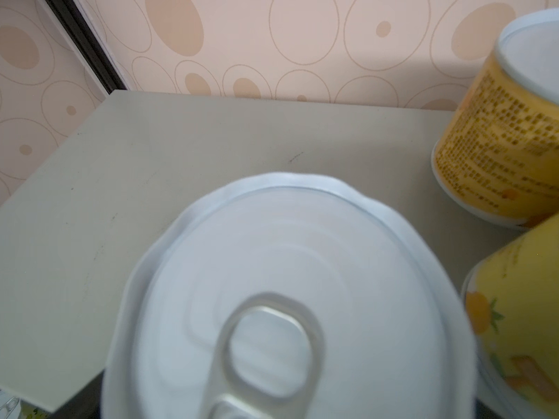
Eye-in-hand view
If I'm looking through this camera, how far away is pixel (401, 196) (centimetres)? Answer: 13.7 centimeters
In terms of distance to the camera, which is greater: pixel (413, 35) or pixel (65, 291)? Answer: Pixel (413, 35)
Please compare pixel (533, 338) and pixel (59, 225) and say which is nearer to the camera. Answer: Pixel (533, 338)
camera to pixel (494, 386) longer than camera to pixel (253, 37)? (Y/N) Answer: N
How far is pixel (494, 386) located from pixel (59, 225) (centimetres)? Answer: 22.9 centimeters
